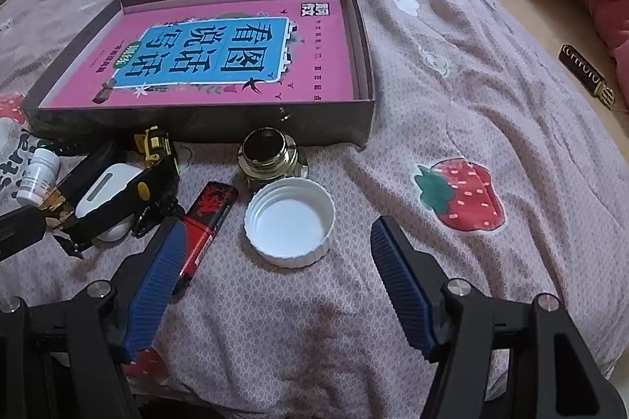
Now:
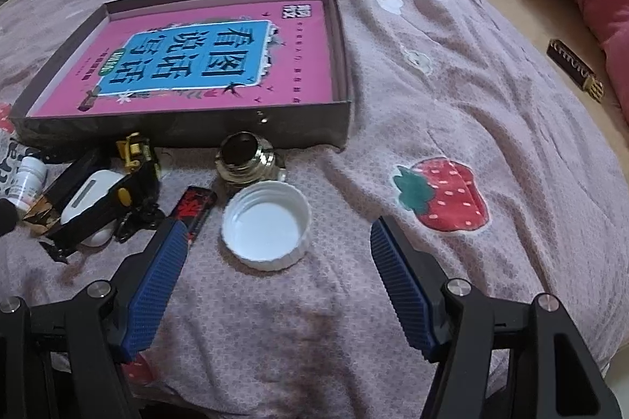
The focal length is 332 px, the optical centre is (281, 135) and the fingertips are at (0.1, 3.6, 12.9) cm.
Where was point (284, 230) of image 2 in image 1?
[307, 227]
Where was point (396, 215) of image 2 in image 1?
[418, 214]
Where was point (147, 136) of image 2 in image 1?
[167, 130]
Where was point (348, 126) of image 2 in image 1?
[370, 125]
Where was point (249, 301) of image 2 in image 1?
[272, 298]
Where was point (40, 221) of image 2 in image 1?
[53, 214]
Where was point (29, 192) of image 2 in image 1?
[42, 184]
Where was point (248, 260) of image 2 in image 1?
[271, 257]
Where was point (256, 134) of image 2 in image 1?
[280, 131]
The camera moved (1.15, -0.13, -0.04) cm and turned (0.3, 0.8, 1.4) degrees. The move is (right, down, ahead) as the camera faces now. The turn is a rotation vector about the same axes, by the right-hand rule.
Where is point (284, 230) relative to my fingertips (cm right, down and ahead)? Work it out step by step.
Same point in image 1: (307, 227)
Lens distortion: small
With the camera's turn undone = (307, 227) rotated by (-0.3, -0.8, -1.4) degrees = (305, 228)
Disparity in x = 305 − 284 = 21 px
Pixels from centre = 305 − 281 = 24 px
Depth = (focal length × move right − pixels from centre × move ahead) / disparity = (332 × 1.15 − 24 × (-0.04)) / 21 = (381.8 − (-0.96)) / 21 = 382.76 / 21 = 18.2 cm
Right of the camera ≈ 0.2 cm
Down from the camera ≈ 5.4 cm
Offset = (right, down, depth) − fingertips = (0.2, 5.4, 18.2) − (0.1, 3.6, 12.9) = (0.1, 1.8, 5.3) cm
Is that point where the fingertips would close? no
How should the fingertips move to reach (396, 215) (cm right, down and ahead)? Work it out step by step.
Same point in image 1: (418, 214)
Lens distortion: too large to triangulate
Depth by eye ≈ 17.4 cm
Right of the camera ≈ 6.4 cm
Down from the camera ≈ 4.4 cm
Offset = (right, down, depth) − fingertips = (6.4, 4.4, 17.4) − (0.1, 3.6, 12.9) = (6.3, 0.8, 4.5) cm
Is that point where the fingertips would close? no
